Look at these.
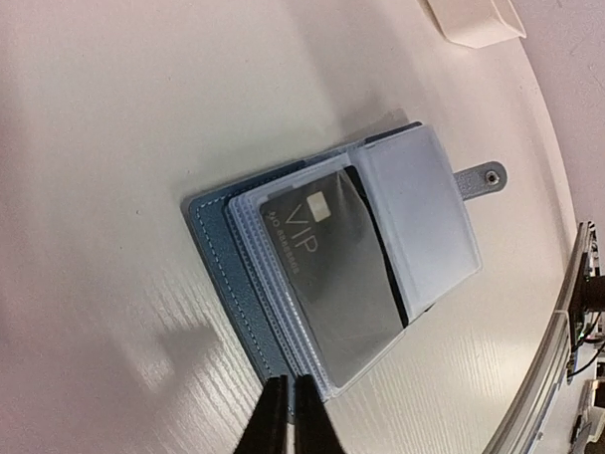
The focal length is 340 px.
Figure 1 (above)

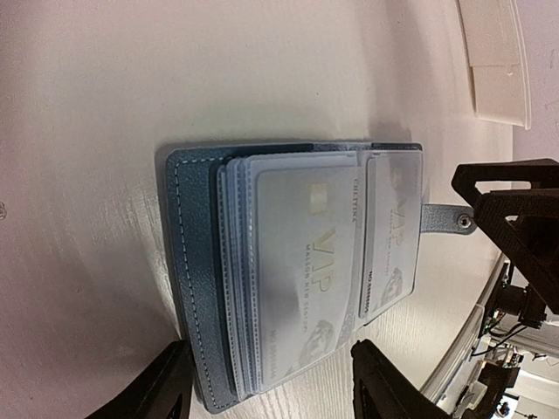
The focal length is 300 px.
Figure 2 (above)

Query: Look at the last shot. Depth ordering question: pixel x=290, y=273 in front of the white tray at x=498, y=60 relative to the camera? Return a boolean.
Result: true
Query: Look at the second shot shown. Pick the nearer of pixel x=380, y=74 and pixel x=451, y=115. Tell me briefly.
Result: Going with pixel x=380, y=74.
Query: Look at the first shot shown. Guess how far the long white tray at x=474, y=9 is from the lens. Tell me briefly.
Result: Close to 23 cm.
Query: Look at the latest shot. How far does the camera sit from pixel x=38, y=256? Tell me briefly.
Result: Roughly 6 cm.
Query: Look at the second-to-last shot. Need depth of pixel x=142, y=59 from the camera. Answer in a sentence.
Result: It's 12 cm away.
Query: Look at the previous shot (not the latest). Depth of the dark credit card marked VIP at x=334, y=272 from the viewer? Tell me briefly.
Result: Approximately 14 cm.
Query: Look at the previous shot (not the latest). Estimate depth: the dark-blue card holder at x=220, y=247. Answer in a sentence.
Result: It's roughly 12 cm from the lens.
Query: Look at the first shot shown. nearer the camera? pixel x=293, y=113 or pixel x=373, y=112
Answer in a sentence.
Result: The nearer one is pixel x=293, y=113.
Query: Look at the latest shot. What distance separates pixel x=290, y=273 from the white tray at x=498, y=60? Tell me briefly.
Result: About 31 cm.
